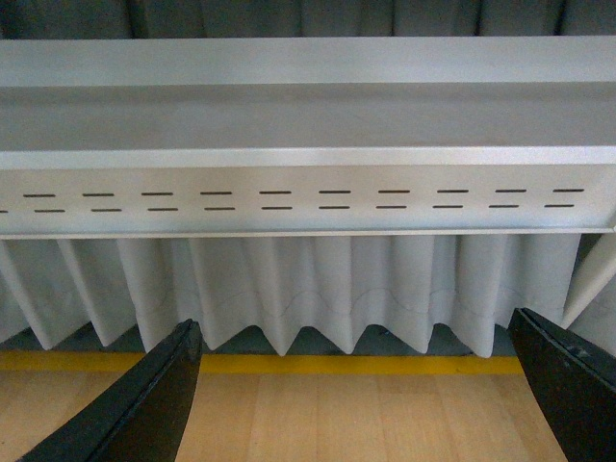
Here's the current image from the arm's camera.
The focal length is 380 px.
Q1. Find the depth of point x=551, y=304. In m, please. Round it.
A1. 0.70

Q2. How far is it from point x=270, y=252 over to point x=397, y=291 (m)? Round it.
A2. 0.26

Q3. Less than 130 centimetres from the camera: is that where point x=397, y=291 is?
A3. yep

